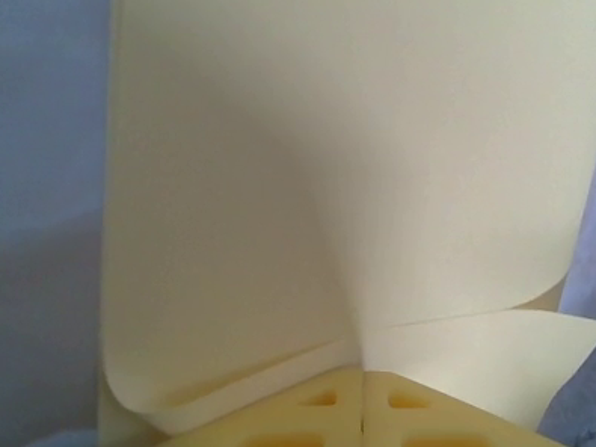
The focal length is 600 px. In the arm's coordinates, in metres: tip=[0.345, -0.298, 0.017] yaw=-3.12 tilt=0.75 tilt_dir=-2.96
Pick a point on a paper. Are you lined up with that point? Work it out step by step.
Paper: pixel (384, 43)
Where the gripper would land if lowered vertically: (354, 393)
Gap right in the picture ~ 0.003 m
Gap up in the picture ~ 0.055 m
Picture right, in the arm's axes = (cos(yaw), sin(yaw)) = (cos(-3.12), sin(-3.12)) = (-1.000, -0.022)
Picture up, in the arm's axes = (-sin(yaw), cos(yaw)) = (0.022, -1.000)
Move = gap right * picture right + gap up * picture up = 0.003 * (-1.000, -0.022) + 0.055 * (0.022, -1.000) = (-0.002, -0.055) m
New position = tip + move = (0.345, -0.298) + (-0.002, -0.055) = (0.343, -0.353) m
Length of the move = sqrt((-0.002)**2 + (-0.055)**2) = 0.055 m
Lined up (within 0.02 m)? 0.055 >= 0.02, so no
